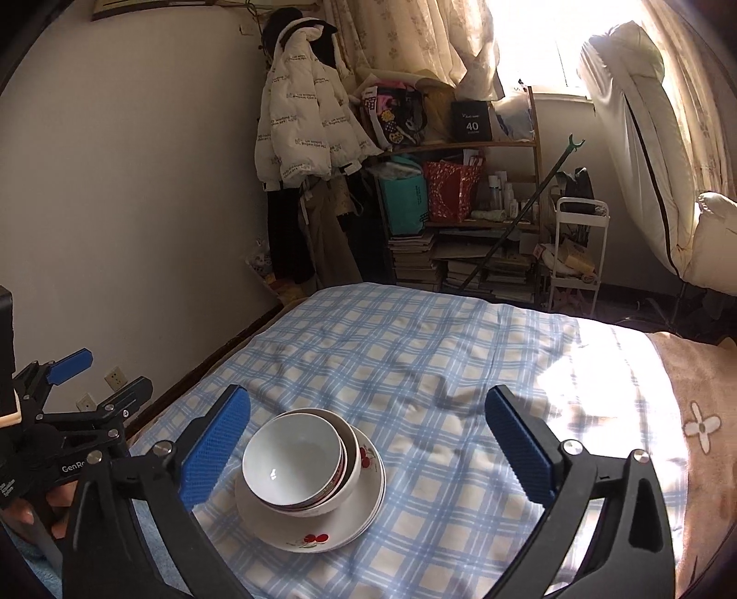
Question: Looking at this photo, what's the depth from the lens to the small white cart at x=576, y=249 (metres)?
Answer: Looks like 0.789 m.

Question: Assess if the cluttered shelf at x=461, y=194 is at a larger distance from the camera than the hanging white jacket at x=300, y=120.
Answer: yes

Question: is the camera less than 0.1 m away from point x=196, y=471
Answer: yes

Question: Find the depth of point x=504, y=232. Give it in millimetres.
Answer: Point x=504, y=232 sits about 941 mm away.

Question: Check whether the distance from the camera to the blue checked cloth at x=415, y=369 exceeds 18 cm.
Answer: yes

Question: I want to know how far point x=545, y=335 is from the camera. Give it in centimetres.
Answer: Point x=545, y=335 sits about 42.9 cm away.

